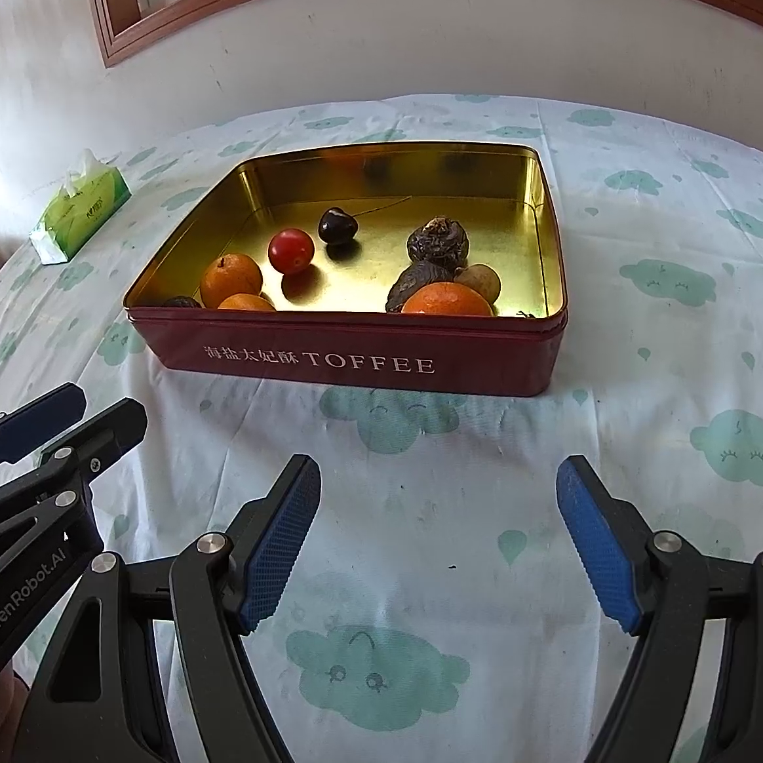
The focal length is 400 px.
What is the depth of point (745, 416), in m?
0.170
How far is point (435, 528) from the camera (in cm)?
15.2
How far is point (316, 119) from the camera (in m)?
0.461
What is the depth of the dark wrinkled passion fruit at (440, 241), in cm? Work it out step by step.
Actual size ≈ 3.7 cm
Edge pixels: (410, 233), (469, 249)
Apparent size = √((469 − 410)² + (249 − 233)²) = 61 px
Distance = focal length × actual size ÷ apparent size = 400 × 3.7 ÷ 61 = 24.3 cm
